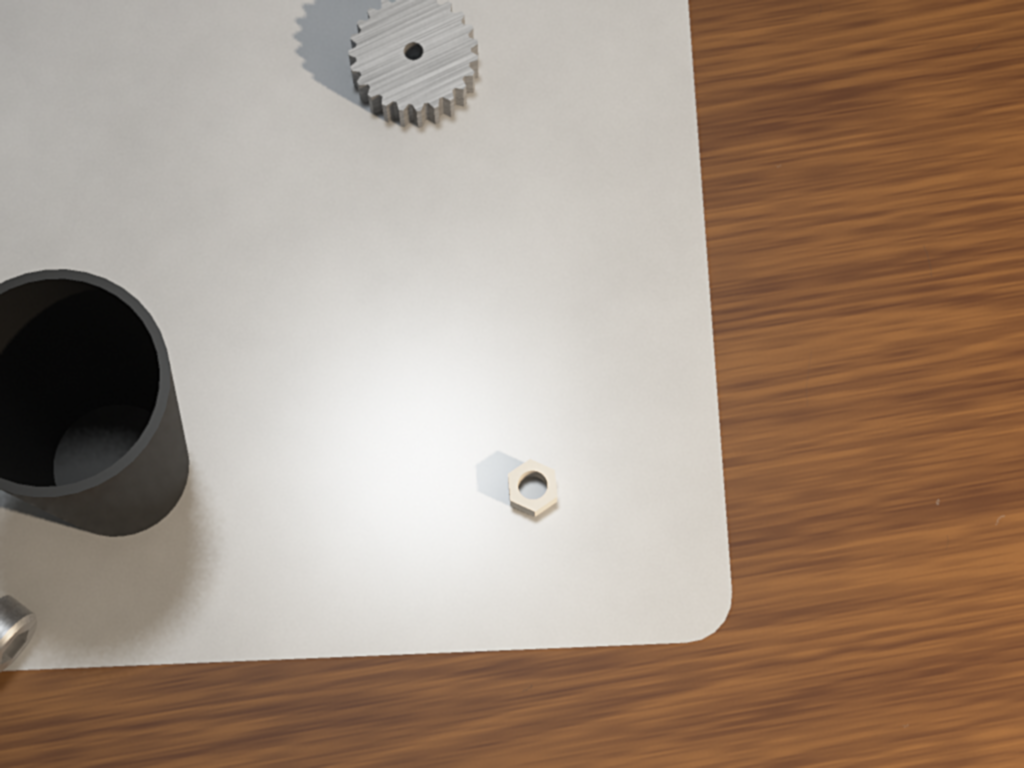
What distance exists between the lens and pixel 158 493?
634mm

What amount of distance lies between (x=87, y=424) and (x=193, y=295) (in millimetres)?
59

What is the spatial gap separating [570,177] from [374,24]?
0.089m

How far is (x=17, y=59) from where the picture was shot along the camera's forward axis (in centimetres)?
72.1

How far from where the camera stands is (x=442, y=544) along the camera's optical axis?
671 millimetres

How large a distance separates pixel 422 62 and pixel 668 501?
180 mm

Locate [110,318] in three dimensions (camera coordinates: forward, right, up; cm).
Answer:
(60.7, -12.4, 2.0)

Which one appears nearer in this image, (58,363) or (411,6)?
(58,363)

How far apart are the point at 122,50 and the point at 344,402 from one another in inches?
6.22

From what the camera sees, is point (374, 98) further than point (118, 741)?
Yes

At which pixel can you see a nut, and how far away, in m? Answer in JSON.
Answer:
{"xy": [536, 472], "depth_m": 0.672}

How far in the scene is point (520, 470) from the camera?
670 millimetres

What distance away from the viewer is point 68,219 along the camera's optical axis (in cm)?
70.4

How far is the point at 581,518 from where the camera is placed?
2.212 feet

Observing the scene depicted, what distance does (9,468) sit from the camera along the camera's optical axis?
2.027 ft

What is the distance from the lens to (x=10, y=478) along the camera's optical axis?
60.5cm

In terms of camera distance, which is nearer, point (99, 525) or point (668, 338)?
point (99, 525)

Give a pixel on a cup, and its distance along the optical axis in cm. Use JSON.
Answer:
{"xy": [87, 404], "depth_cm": 67.4}

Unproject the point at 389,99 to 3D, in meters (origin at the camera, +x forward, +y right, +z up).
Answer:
(0.701, -0.044, 0.101)
